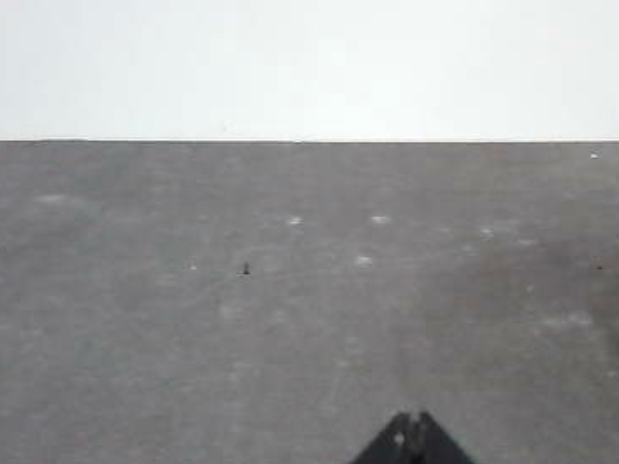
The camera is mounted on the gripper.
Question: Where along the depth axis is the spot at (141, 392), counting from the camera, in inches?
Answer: 15 inches

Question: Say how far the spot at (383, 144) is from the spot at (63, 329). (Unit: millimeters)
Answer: 377 millimeters

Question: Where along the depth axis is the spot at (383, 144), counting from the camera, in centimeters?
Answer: 73 centimeters

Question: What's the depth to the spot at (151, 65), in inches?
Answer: 28 inches

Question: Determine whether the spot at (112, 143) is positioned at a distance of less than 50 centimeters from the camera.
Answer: no

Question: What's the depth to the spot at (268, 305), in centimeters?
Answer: 45 centimeters

